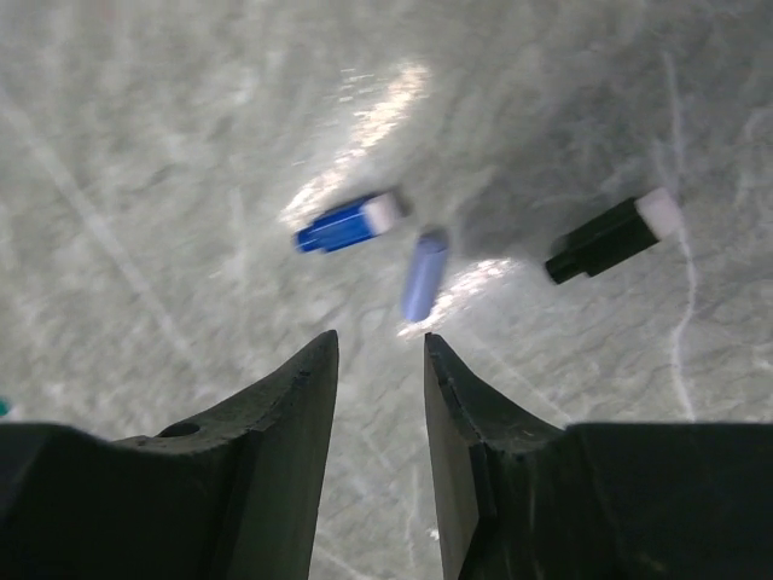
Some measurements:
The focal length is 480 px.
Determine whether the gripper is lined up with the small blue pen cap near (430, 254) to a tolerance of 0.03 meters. yep
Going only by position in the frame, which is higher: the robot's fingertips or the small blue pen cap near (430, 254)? the small blue pen cap near (430, 254)
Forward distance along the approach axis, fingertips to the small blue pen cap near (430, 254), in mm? 35 millimeters
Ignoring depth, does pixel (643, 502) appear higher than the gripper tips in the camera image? nope
